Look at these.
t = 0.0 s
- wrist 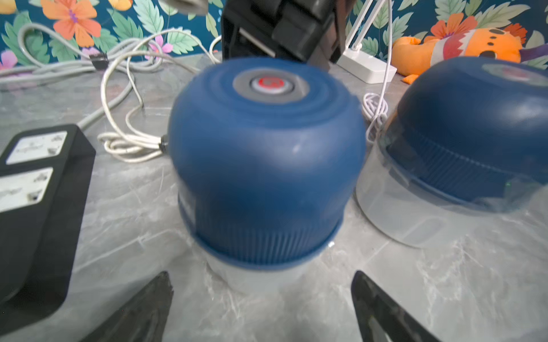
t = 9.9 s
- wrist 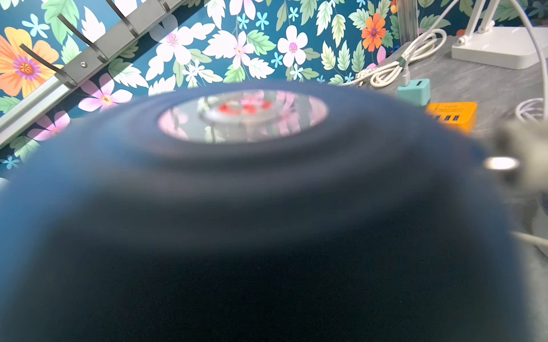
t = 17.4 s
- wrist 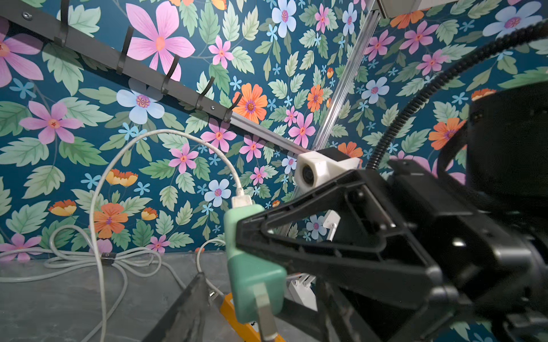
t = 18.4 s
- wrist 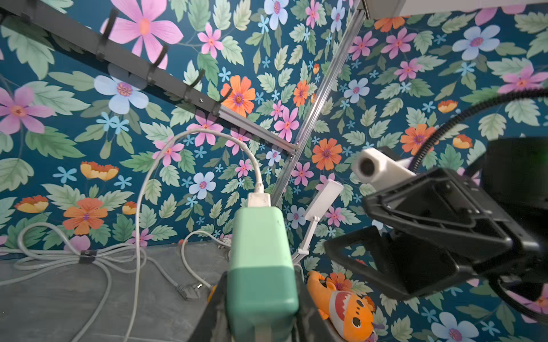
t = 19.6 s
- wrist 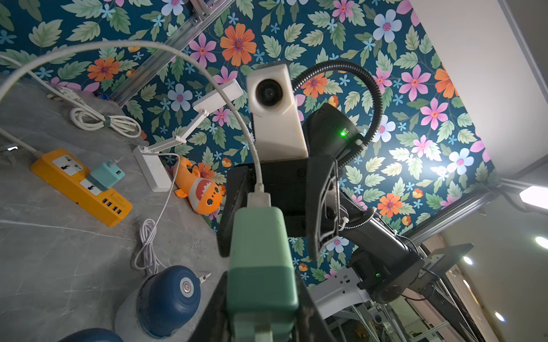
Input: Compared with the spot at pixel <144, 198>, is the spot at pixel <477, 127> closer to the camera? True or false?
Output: False.
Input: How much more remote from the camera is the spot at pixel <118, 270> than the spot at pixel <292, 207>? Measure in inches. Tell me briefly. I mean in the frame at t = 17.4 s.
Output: By about 12.1 inches.
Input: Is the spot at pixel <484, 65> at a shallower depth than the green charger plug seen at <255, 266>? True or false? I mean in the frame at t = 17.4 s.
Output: False.
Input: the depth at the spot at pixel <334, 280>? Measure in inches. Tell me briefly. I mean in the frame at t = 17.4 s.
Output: Around 3.1 inches.
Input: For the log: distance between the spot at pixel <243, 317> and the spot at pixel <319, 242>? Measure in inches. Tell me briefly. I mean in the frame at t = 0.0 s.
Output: roughly 3.0 inches
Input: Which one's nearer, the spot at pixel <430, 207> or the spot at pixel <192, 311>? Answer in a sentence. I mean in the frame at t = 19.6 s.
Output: The spot at pixel <192, 311> is the nearer one.
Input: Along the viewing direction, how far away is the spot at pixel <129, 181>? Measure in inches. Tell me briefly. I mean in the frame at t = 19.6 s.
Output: Somewhere near 19.7 inches.
